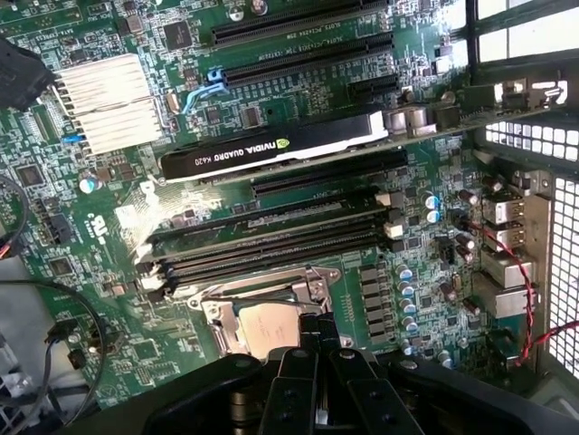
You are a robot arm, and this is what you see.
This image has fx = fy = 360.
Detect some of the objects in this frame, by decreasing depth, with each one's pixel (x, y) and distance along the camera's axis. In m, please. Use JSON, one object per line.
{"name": "black cable", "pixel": [37, 404], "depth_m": 0.245}
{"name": "green motherboard", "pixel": [109, 227], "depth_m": 0.218}
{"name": "black cable", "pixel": [76, 295], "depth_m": 0.215}
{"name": "black cable", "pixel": [21, 194], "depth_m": 0.197}
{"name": "silver heatsink", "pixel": [111, 101], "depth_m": 0.185}

